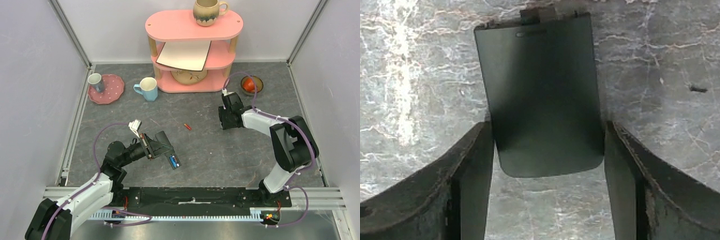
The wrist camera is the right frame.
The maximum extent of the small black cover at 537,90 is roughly 59 millimeters.
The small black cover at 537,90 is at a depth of 139 millimeters.
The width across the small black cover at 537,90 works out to 37 millimeters.
